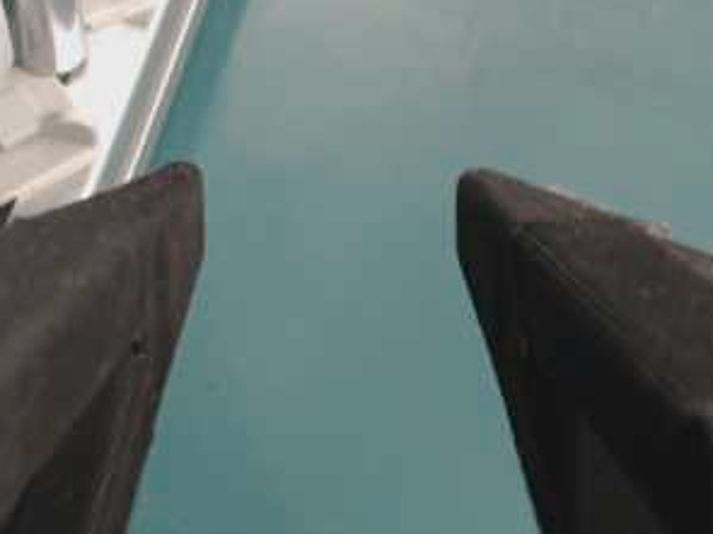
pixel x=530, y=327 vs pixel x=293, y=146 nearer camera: Pixel x=530, y=327.
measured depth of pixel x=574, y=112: 0.282m.
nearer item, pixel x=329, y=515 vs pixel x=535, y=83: Pixel x=329, y=515.
